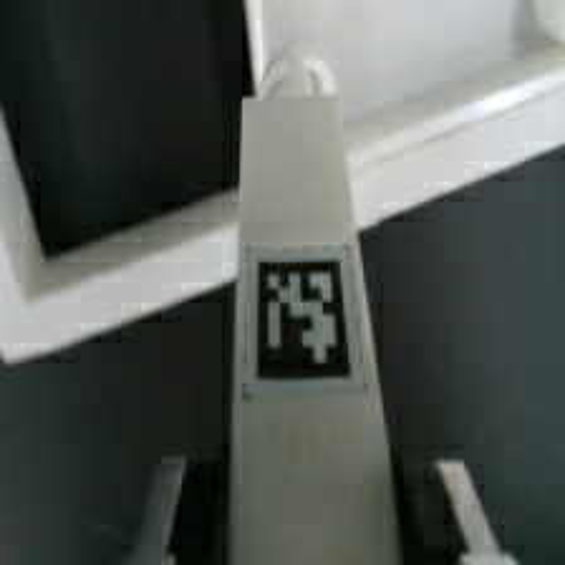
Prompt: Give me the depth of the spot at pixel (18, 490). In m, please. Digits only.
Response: 0.295

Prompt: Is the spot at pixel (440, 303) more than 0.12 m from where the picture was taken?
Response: Yes.

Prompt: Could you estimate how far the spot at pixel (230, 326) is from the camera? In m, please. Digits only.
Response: 0.280

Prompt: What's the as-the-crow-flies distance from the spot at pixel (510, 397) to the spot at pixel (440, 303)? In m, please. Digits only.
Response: 0.095

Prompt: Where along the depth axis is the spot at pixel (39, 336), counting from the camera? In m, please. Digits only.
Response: 0.233

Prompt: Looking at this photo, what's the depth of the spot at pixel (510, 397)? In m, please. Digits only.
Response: 0.336

